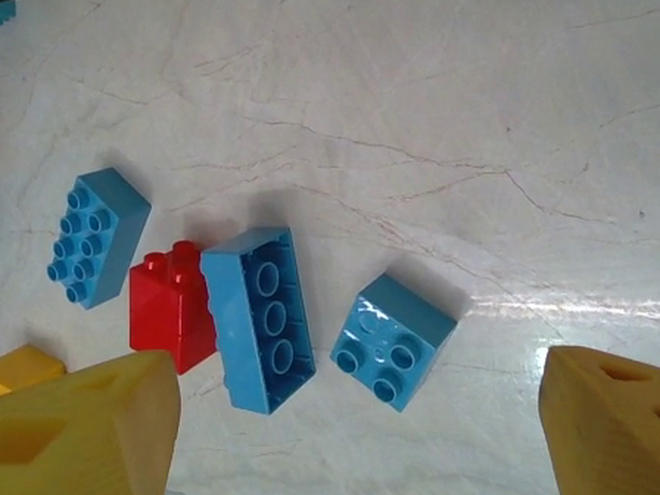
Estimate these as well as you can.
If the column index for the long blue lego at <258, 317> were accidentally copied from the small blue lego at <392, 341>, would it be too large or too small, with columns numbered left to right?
too large
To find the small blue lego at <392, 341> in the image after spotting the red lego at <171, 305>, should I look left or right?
right
